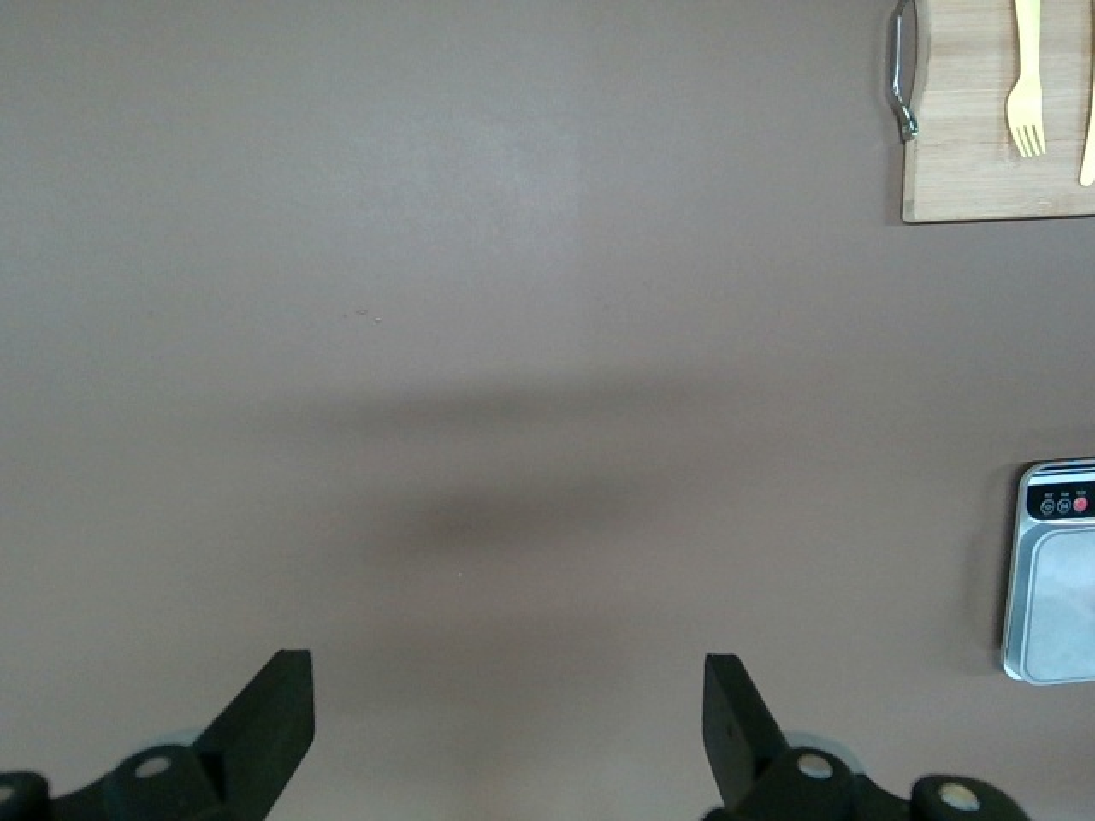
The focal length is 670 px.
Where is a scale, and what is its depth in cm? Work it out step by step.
Pixel: (1051, 597)
Opposite edges: (1048, 462), (1048, 683)
Apparent size = 683 - 462 = 221 px
Actual size ~ 19.7 cm
Depth = focal length * actual size / apparent size = 670 * 19.7 / 221 = 59.7 cm
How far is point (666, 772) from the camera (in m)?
0.605
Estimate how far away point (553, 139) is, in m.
0.476
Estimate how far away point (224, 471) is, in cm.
51.2
